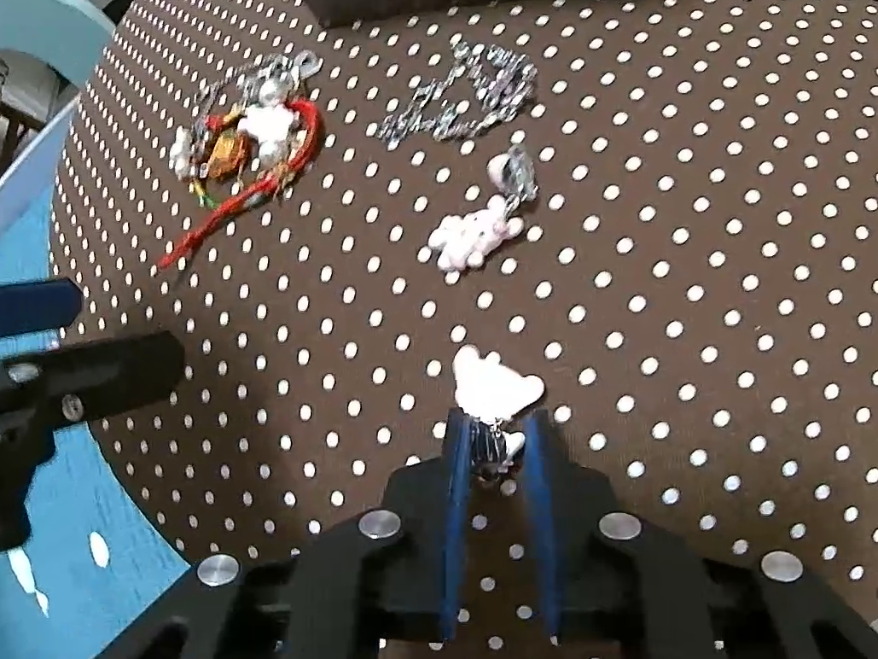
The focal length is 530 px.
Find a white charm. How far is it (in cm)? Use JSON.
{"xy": [464, 241], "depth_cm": 14.8}
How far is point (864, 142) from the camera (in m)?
0.14
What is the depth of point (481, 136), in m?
0.17
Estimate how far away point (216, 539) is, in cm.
13.9
